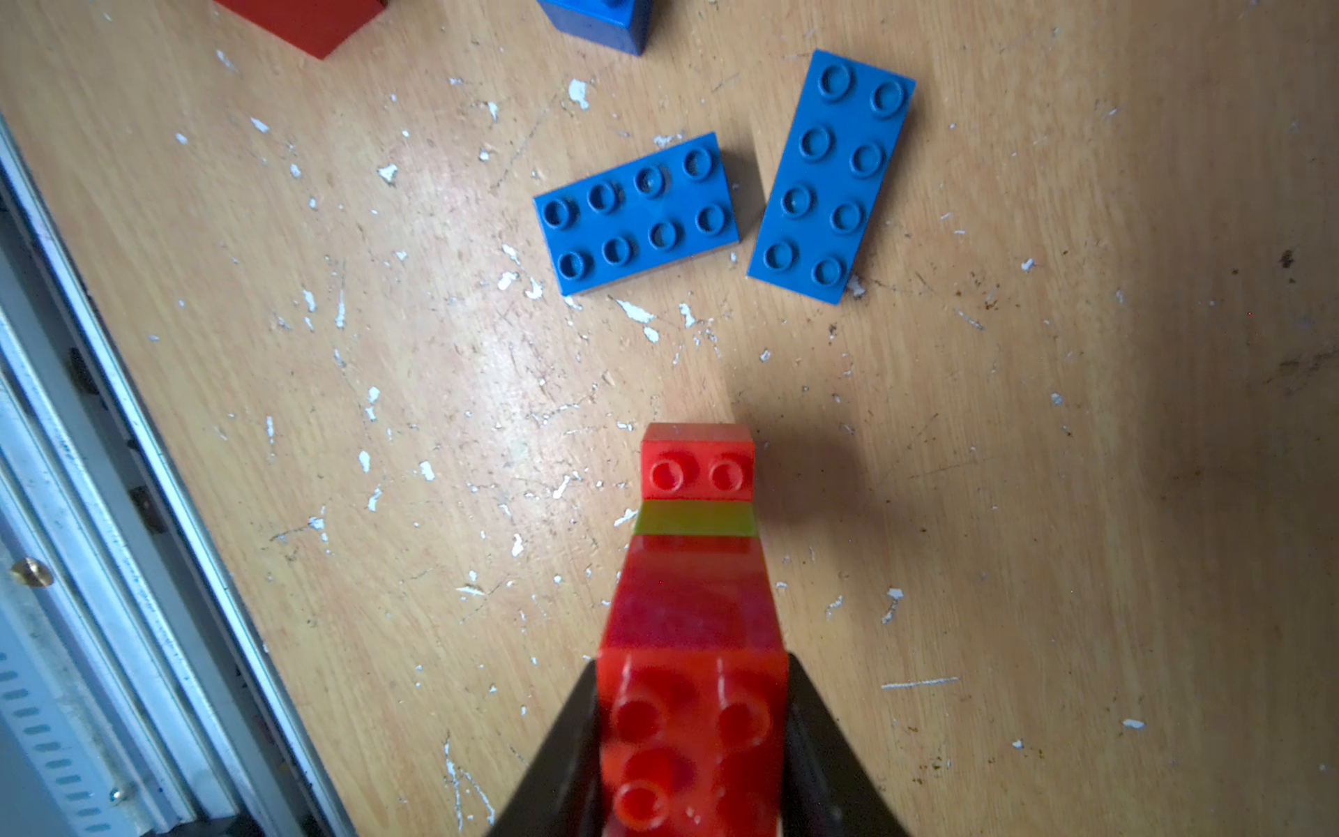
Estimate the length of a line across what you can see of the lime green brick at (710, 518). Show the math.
Actual size ≈ 3.0 cm
Edges: (637, 517), (755, 519)
Apparent size = √((755 - 637)² + (519 - 517)²) = 118 px
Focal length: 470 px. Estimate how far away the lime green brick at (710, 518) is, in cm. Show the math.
Distance from the camera = focal length × actual size / apparent size = 470 × 3.0 / 118 = 11.9 cm
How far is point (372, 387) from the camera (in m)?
0.20
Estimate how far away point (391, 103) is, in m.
0.17
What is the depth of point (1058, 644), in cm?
19.0
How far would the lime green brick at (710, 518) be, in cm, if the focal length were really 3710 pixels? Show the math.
Distance from the camera = focal length × actual size / apparent size = 3710 × 3.0 / 118 = 94.3 cm
